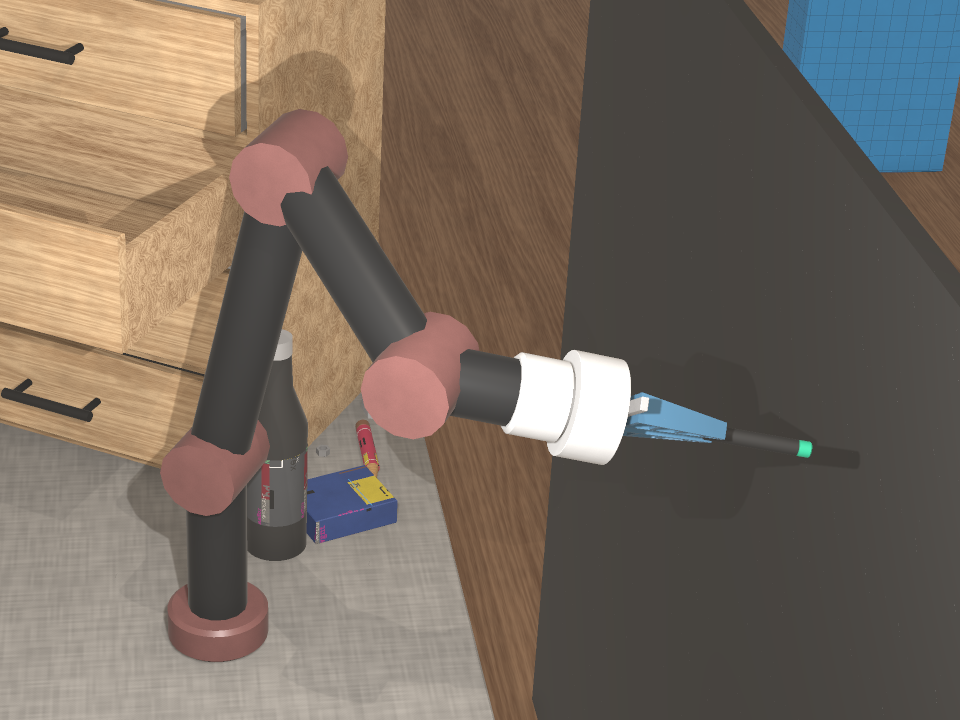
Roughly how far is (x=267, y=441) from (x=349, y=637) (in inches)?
8.29

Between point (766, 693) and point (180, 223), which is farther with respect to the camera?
point (766, 693)

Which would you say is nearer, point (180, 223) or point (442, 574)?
point (180, 223)

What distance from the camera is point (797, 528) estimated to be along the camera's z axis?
5.977 ft

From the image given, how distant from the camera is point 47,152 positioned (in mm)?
2001

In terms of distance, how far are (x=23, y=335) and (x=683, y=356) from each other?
2.332 ft

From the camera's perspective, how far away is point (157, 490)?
6.607 ft

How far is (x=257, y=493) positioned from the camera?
188.5cm

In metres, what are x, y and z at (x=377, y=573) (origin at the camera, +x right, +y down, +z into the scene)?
(-0.098, 0.205, 1.910)

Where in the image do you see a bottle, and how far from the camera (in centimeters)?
[282,468], 186.8 centimeters

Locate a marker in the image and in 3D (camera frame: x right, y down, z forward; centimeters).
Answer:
(367, 446), at (-11.8, 9.0, 207.8)

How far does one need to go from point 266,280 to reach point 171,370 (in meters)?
0.416

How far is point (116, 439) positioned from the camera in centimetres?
203.9

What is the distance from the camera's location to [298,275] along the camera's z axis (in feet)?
6.475

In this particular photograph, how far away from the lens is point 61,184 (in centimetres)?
200.2

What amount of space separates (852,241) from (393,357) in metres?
0.437

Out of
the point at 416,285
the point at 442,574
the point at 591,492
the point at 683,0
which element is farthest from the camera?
the point at 416,285

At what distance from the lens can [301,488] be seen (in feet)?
6.215

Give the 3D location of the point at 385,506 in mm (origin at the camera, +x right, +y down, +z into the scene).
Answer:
(-94, 145, 1968)
